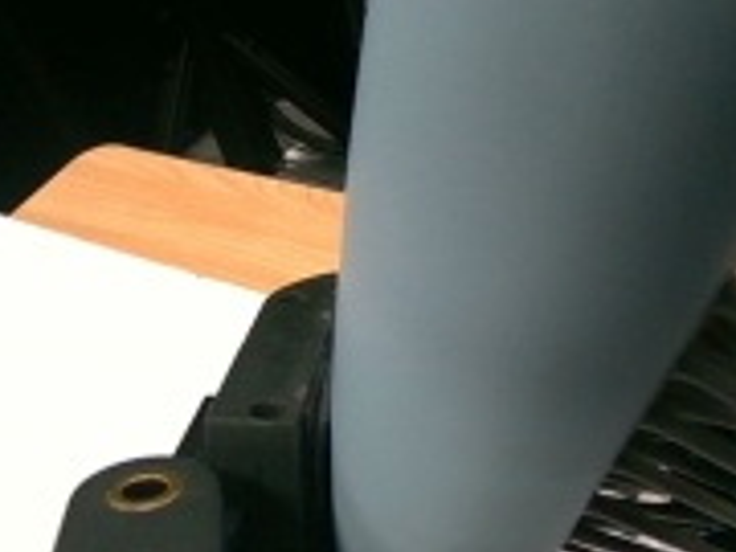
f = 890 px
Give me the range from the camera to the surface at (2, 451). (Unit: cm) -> 42
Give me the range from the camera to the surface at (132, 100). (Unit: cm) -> 154
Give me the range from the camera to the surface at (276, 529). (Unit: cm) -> 8
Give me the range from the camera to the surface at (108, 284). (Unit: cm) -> 50
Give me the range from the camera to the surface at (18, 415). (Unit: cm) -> 44
